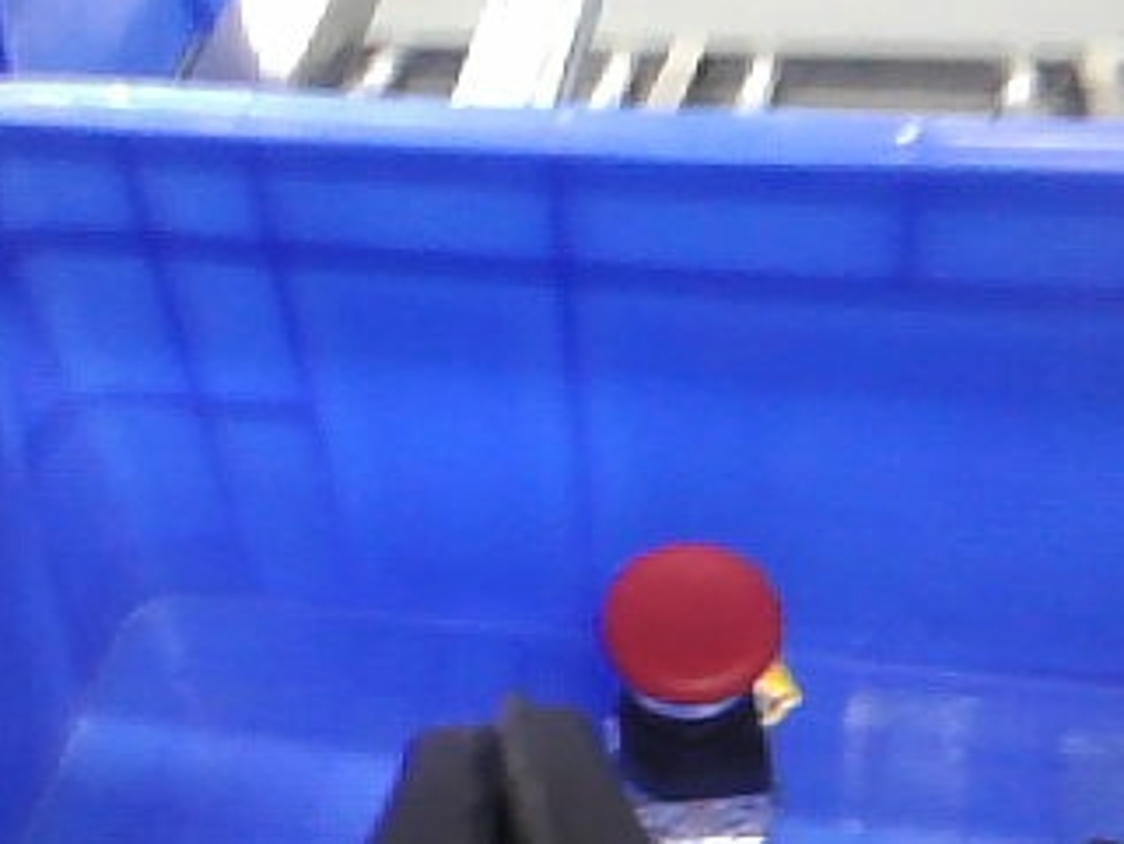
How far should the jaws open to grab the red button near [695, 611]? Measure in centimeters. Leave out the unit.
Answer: 3.5
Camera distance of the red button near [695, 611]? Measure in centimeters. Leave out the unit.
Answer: 34.4
